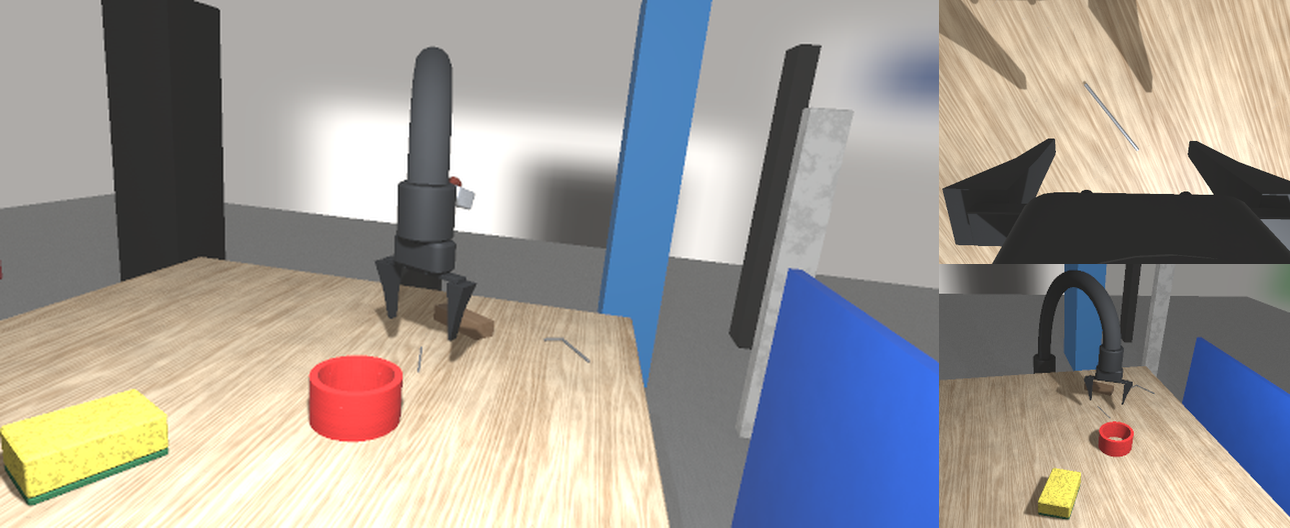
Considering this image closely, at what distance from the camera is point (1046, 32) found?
0.18 metres

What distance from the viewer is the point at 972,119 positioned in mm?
197

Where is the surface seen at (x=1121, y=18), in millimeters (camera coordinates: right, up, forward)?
(5, 91, 175)

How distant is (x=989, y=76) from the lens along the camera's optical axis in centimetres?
18.6

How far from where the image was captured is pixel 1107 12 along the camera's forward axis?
0.17 meters

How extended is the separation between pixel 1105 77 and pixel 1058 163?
92 mm

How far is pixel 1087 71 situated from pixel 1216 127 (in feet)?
0.41

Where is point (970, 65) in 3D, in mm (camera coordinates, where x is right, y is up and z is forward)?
(-124, 57, 183)

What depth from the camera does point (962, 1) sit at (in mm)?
169

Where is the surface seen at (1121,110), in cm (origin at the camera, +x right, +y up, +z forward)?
(0.6, 1.9, 19.6)

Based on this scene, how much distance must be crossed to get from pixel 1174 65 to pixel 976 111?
17.9cm

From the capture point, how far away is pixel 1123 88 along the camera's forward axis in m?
0.19

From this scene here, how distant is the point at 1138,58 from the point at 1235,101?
9.3 cm

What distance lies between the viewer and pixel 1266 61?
186mm

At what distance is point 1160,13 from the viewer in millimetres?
174

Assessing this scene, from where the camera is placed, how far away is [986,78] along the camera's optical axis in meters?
0.19
